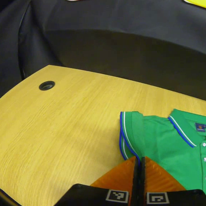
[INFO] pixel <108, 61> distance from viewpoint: 33.2 centimeters
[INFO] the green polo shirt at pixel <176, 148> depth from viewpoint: 17.4 centimeters
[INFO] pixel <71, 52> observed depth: 34.9 centimeters
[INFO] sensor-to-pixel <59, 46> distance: 34.5 centimeters
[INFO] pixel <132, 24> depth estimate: 22.5 centimeters
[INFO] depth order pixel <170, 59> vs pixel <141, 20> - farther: pixel <170, 59>
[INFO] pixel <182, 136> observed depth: 19.1 centimeters
